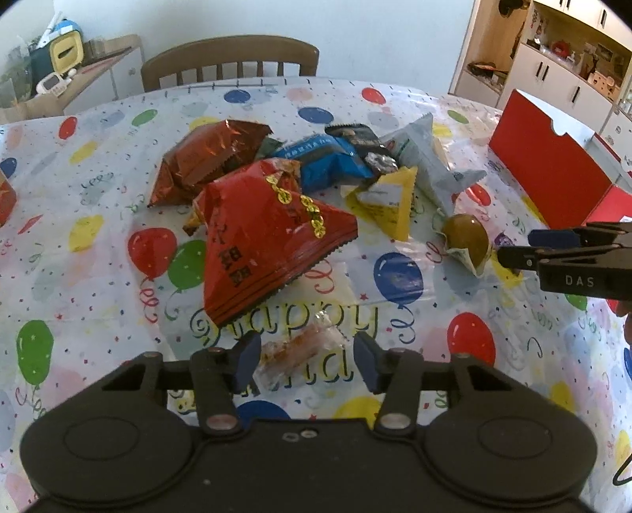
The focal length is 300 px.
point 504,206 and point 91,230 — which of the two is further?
point 504,206

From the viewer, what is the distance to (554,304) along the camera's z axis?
20.5cm

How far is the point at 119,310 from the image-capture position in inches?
6.66

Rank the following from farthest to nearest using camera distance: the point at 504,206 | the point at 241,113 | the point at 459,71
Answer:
the point at 459,71 > the point at 241,113 > the point at 504,206

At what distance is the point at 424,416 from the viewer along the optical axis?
0.495ft

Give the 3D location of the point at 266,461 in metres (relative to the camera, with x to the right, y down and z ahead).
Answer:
(-0.009, 0.038, 0.049)

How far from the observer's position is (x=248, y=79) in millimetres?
403

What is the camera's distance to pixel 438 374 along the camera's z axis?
87mm

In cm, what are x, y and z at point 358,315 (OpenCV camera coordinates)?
(3.1, 3.1, 18.8)

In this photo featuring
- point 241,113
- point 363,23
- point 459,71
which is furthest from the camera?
point 459,71

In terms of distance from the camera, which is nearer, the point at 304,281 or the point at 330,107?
the point at 304,281

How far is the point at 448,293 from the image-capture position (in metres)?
0.20

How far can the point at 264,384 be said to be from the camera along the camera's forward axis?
6.22 inches

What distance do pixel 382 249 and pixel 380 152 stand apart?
0.351 feet

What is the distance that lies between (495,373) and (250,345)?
0.09 meters

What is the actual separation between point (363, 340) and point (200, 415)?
0.08 m

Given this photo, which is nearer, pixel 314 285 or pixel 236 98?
pixel 314 285

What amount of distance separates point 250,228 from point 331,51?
42.87 inches

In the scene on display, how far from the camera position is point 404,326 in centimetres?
18.6

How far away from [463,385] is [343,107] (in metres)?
0.39

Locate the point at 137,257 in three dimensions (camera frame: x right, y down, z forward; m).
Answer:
(-0.130, -0.008, 0.194)

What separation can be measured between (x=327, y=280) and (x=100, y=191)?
0.24m

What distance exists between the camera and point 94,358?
0.15 m
